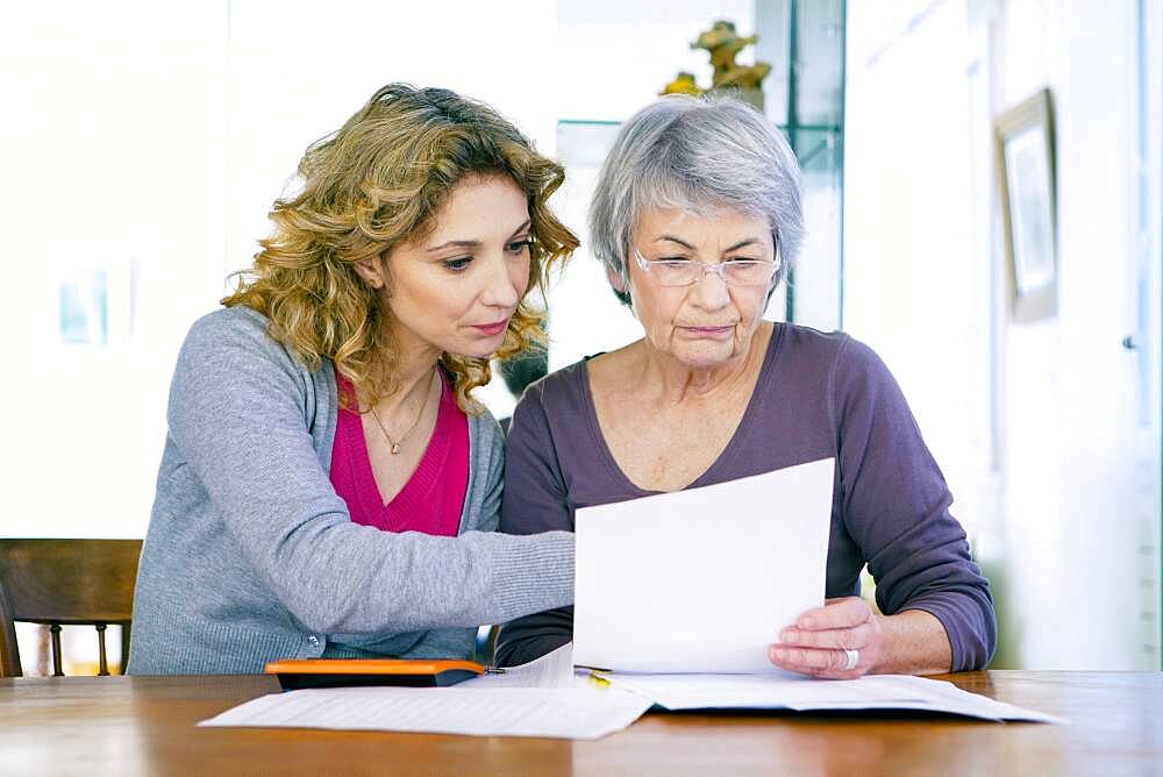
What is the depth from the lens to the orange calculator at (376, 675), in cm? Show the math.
Opposite edges: (266, 672), (486, 672)
True span parallel to the image plane ≈ 19.5 cm
Span in the image = 486 - 266 = 220 px
Focal length ≈ 1370 px
Depth = focal length × true span / span in the image = 1370 × 19.5 / 220 = 121.4 cm
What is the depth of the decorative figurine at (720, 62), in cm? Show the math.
Opposite edges: (659, 92), (763, 107)
True span parallel to the image plane ≈ 24.4 cm
Span in the image = √((763 - 659)² + (107 - 92)²) = 105 px
Depth = focal length × true span / span in the image = 1370 × 24.4 / 105 = 318.4 cm
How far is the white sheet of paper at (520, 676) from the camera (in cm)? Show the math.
Opposite edges: (462, 687), (572, 646)
True span parallel to the image plane ≈ 11.2 cm
Span in the image = √((572 - 462)² + (687 - 646)²) = 117 px
Depth = focal length × true span / span in the image = 1370 × 11.2 / 117 = 131.1 cm
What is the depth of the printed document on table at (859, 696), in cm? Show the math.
Opposite edges: (610, 676), (1054, 721)
True span parallel to the image plane ≈ 37.5 cm
Span in the image = √((1054 - 610)² + (721 - 676)²) = 446 px
Depth = focal length × true span / span in the image = 1370 × 37.5 / 446 = 115.2 cm
